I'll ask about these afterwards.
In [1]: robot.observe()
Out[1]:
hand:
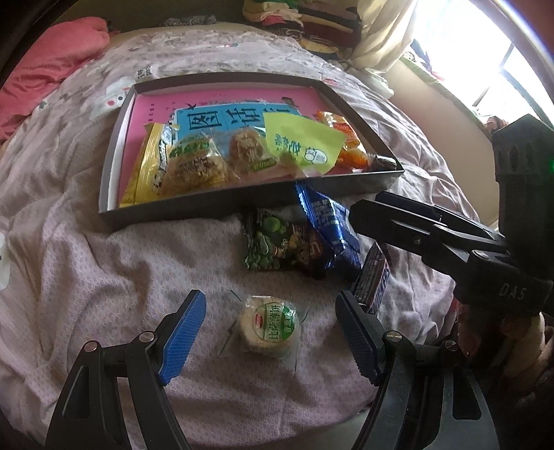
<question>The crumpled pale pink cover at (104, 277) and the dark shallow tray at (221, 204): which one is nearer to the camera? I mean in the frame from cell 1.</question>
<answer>the crumpled pale pink cover</answer>
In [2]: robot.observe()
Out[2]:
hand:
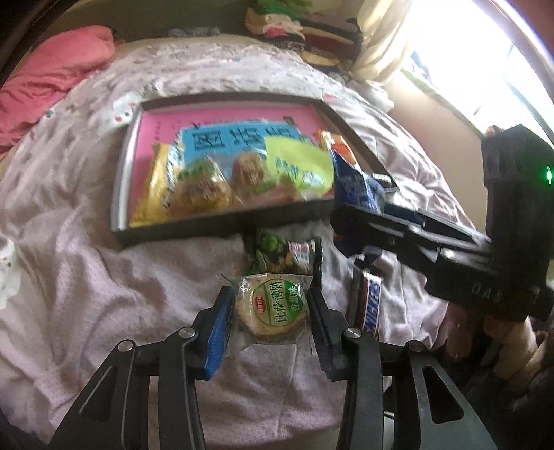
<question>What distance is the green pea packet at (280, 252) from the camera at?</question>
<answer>~16.6 cm</answer>
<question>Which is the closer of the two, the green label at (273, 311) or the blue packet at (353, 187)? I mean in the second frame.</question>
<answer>the green label</answer>
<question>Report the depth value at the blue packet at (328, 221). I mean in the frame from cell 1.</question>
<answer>~14.7 cm</answer>
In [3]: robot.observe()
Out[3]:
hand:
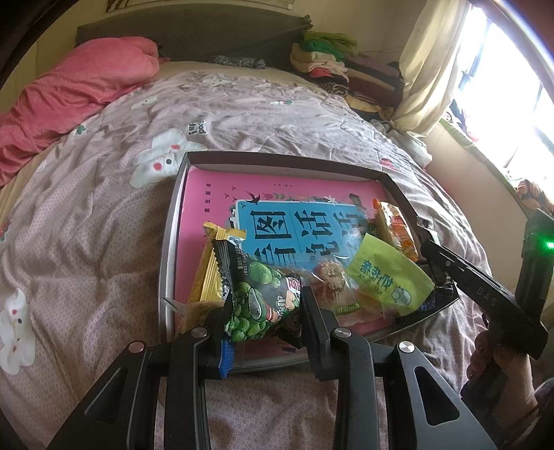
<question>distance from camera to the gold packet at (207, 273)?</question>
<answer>~15.1 cm</answer>
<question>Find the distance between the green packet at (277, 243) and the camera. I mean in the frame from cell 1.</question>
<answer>~14.9 cm</answer>
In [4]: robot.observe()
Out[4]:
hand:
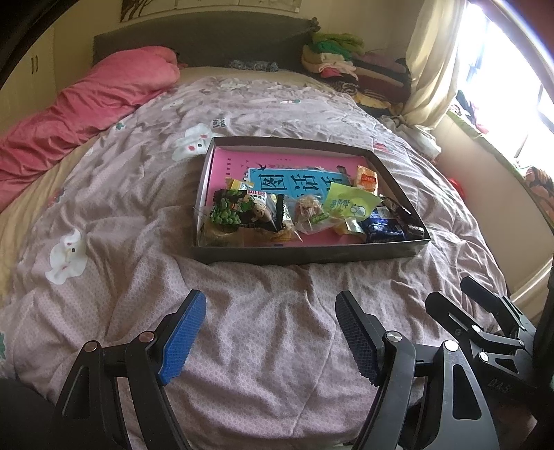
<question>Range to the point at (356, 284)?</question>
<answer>~22.7 cm</answer>
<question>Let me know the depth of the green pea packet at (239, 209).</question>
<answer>~18.8 cm</answer>
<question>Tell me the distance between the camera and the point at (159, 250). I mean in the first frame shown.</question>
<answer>~13.3 cm</answer>
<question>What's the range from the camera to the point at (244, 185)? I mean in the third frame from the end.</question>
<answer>~18.1 cm</answer>
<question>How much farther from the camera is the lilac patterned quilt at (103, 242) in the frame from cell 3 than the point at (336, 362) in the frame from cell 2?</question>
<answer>9.5 cm</answer>
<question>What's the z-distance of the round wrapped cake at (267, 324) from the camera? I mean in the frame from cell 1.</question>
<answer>~11.9 cm</answer>
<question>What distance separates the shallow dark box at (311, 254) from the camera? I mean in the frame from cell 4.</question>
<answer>~21.6 cm</answer>
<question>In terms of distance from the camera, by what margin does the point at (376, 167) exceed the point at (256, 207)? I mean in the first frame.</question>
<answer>~4.3 cm</answer>
